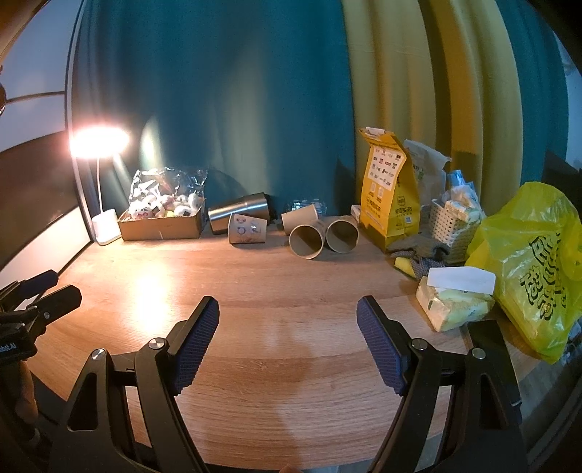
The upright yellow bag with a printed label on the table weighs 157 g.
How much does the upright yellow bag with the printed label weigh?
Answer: The upright yellow bag weighs 157 g.
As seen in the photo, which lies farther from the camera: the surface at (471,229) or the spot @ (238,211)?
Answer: The spot @ (238,211).
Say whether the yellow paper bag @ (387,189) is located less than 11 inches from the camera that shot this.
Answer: Nope.
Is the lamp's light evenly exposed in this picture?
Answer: No, the lamp is overexposed and glaring.
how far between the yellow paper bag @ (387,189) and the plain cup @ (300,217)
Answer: 8.3 inches.
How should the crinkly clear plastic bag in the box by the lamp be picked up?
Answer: Gently, gripping a gathered fold.
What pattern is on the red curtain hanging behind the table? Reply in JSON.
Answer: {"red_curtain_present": false, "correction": "The curtains behind the table are blue-teal and yellow, not red."}
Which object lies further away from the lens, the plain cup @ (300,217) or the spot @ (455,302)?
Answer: The plain cup.
